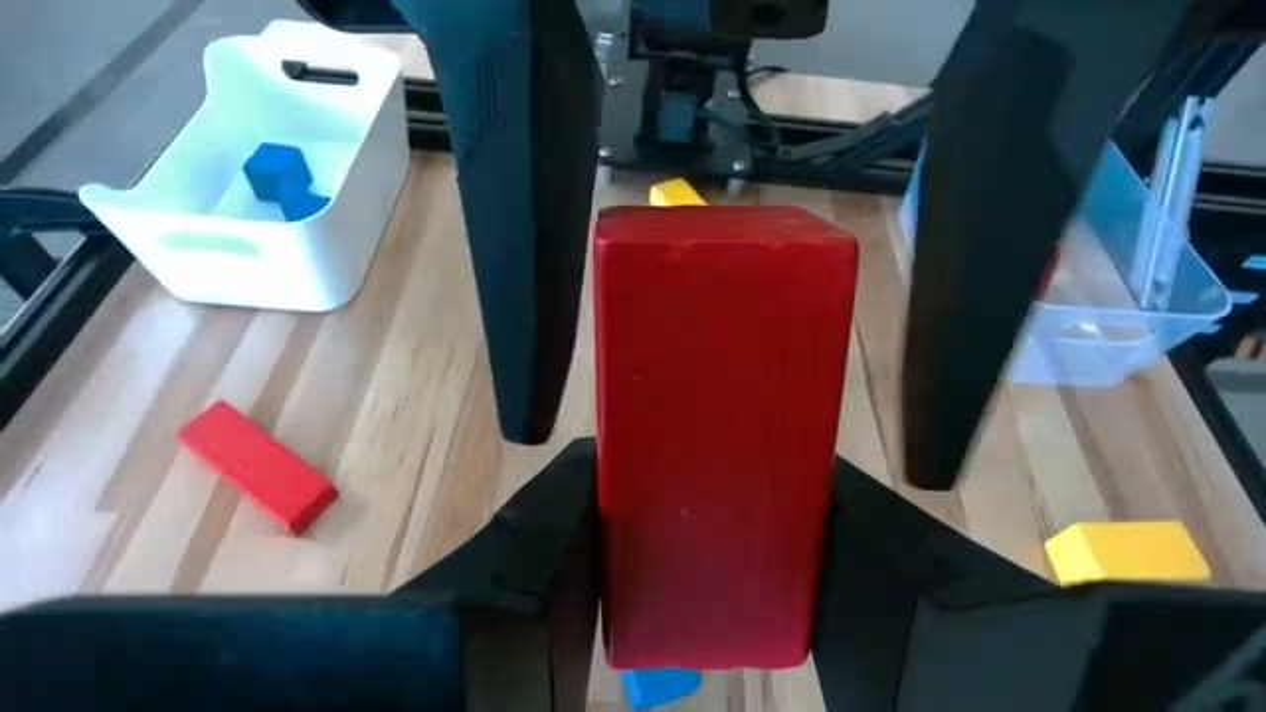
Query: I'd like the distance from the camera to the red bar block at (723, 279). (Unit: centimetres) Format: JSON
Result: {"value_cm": 7.2}
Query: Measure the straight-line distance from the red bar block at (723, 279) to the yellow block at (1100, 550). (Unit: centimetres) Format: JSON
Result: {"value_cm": 35.6}
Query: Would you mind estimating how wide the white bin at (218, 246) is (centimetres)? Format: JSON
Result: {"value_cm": 23.1}
